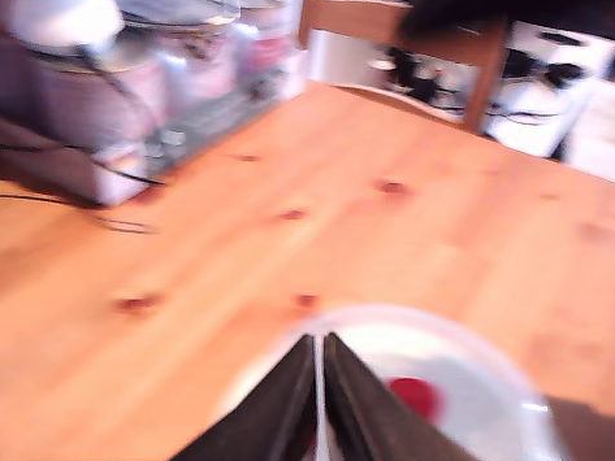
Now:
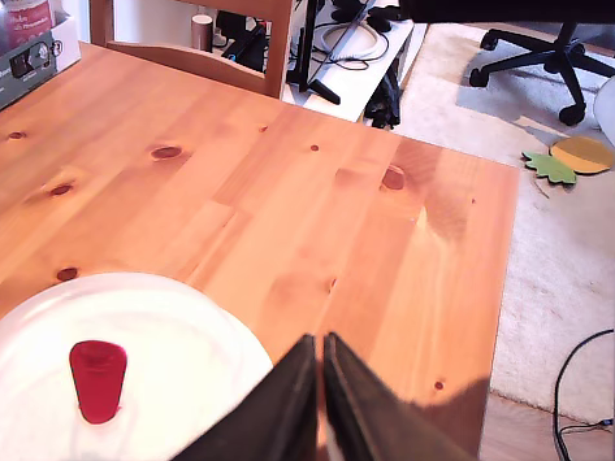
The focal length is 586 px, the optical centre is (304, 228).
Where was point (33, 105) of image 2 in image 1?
[260, 132]
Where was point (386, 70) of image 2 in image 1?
[567, 128]
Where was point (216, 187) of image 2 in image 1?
[448, 228]
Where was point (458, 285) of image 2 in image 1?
out of view
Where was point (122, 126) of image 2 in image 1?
[345, 158]
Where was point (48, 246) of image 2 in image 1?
[286, 270]
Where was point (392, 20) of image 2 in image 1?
[564, 77]
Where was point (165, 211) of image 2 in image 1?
[398, 247]
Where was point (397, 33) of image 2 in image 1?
[576, 91]
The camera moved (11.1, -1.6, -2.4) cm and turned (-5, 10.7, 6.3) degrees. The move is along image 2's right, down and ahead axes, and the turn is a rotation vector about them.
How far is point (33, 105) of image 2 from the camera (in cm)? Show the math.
Same point in image 1: (260, 132)
Lens distortion: small
With the camera's turn undone = (260, 132) rotated by (5, -10.7, -6.3) degrees = (131, 86)
Parallax in x = 131 - 33 = 98 px
Pixels from centre = 131 - 304 = -173 px
Depth = (focal length · move right - pixels from centre · move ahead) / parallax = (586 · 11.1 - (-173) · (-2.4)) / 98 = (6504.6 - 415.2) / 98 = 6089.4 / 98 = 62.1 cm
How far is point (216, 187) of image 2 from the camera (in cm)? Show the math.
Same point in image 1: (448, 228)
Lens distortion: small
With the camera's turn undone = (448, 228) rotated by (5, -10.7, -6.3) degrees = (333, 168)
Parallax in x = 333 - 216 = 117 px
Pixels from centre = 333 - 304 = 29 px
Depth = (focal length · move right - pixels from centre · move ahead) / parallax = (586 · 11.1 - 29 · (-2.4)) / 117 = (6504.6 - (-69.6)) / 117 = 6574.2 / 117 = 56.2 cm
